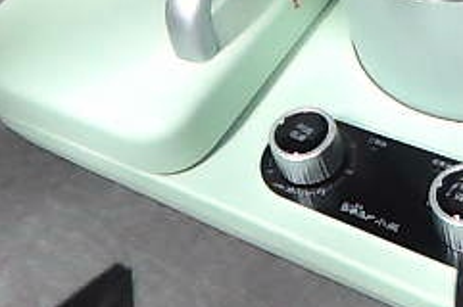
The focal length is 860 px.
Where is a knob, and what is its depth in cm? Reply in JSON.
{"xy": [304, 142], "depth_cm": 39.7}
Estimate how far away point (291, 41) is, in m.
0.460
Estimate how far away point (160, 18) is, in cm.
46.4
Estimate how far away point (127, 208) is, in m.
0.494
